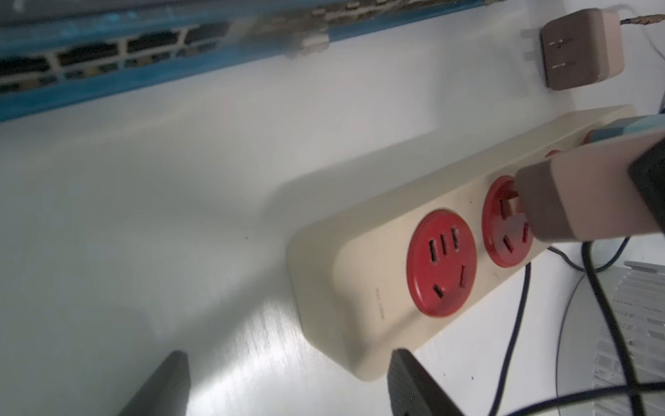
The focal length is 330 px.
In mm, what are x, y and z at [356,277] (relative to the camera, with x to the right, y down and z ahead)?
(7, 20, 109)

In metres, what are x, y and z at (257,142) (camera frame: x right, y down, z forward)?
(-0.028, -0.022, 0.115)

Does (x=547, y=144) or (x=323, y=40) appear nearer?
(x=323, y=40)

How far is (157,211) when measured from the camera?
0.320ft

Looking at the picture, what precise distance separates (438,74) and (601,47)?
0.115 meters

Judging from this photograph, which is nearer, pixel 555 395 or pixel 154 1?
pixel 154 1

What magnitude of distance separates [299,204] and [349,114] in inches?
1.68

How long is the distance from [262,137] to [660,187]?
11.4 cm

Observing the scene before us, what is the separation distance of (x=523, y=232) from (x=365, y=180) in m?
0.074

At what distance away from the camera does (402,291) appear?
12.0 cm

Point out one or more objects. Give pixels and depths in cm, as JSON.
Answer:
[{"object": "strip", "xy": [359, 270], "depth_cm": 10.9}, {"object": "pink plug", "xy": [573, 200], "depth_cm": 12.3}, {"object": "worktop", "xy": [71, 239], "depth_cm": 8.5}]

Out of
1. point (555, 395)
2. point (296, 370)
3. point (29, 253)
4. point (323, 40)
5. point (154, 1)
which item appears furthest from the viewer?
point (555, 395)

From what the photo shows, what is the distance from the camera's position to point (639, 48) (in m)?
0.321

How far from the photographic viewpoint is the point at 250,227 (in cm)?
11.6

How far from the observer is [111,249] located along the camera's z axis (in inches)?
3.57

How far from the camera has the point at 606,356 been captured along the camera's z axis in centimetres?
23.2

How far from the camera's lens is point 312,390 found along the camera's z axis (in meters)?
0.135

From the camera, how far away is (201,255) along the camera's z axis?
0.349ft
